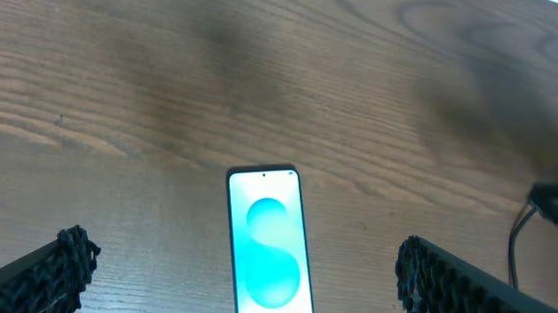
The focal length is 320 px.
(1) Left or right of the claw is the phone?
Solution: Right
(2) How far forward until the jaws are level with the phone? (Unit: mm)
Solution: Approximately 172 mm
